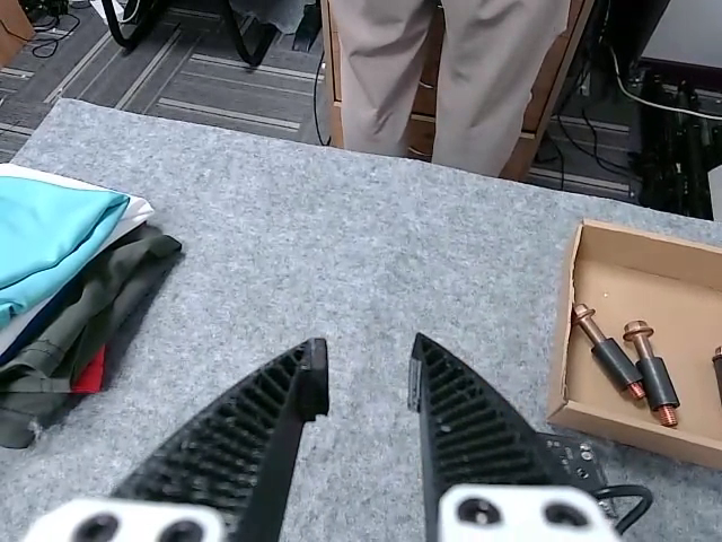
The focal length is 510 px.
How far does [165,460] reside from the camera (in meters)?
0.088

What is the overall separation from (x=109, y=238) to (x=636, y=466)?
40.8 cm

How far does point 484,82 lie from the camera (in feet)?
2.091

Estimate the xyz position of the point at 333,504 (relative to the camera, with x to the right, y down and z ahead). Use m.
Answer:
(-0.009, 0.153, 0.330)

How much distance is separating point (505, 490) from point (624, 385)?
313 millimetres

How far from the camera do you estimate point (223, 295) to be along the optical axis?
1.380 feet

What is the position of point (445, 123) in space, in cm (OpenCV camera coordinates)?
(14.0, -20.2, 73.0)

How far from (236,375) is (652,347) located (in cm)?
29.9

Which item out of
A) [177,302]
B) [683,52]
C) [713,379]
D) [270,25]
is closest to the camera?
[713,379]

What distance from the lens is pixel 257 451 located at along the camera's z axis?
3.62 inches

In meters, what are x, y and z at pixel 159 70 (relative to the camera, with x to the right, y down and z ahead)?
(-0.540, -0.563, 1.485)

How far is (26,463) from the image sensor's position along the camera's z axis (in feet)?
1.192

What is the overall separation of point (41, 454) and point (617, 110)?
133.0cm

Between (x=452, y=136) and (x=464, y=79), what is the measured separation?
100 millimetres

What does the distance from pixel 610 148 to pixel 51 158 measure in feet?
3.694

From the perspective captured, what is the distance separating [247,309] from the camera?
16.18 inches

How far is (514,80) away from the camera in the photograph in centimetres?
63.5

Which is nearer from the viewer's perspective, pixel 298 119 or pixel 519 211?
pixel 519 211

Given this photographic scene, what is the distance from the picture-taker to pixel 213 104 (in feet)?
4.532

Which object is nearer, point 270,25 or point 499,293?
point 499,293

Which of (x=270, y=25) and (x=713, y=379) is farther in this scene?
(x=270, y=25)

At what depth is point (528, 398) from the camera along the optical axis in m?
0.352

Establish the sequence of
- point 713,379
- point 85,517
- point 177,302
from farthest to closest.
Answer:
point 177,302 → point 713,379 → point 85,517
